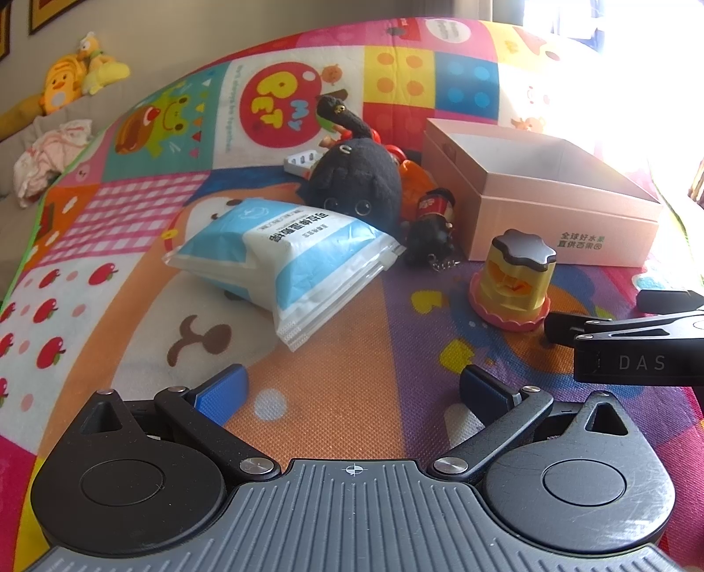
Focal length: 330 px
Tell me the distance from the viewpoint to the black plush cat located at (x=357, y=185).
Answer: Approximately 20.4 centimetres.
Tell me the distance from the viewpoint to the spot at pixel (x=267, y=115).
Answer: Approximately 38.5 centimetres.
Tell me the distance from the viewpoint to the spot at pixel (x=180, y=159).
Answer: Approximately 38.5 centimetres.
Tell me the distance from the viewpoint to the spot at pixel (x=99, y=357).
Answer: Approximately 15.7 centimetres.
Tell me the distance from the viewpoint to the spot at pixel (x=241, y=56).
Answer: Approximately 38.7 centimetres.
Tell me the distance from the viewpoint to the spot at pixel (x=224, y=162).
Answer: Approximately 39.3 centimetres.
